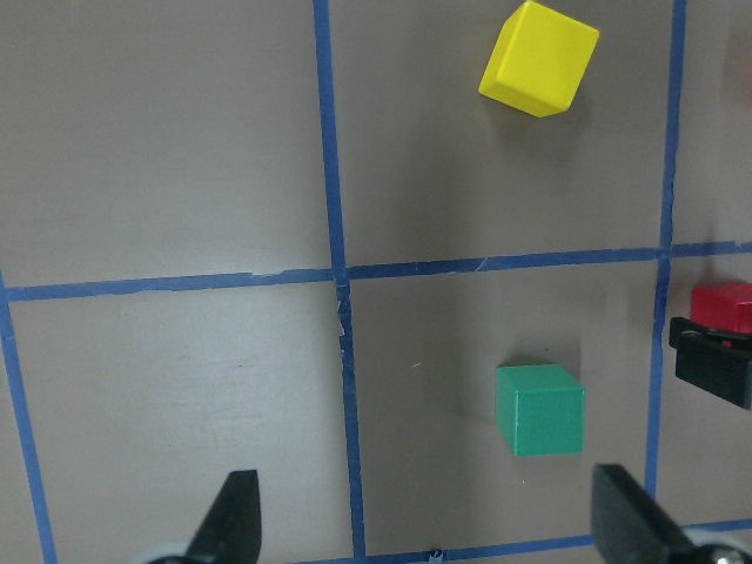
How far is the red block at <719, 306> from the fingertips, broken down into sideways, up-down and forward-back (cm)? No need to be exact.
Right: 23 centimeters, up: 2 centimeters, forward: 23 centimeters.
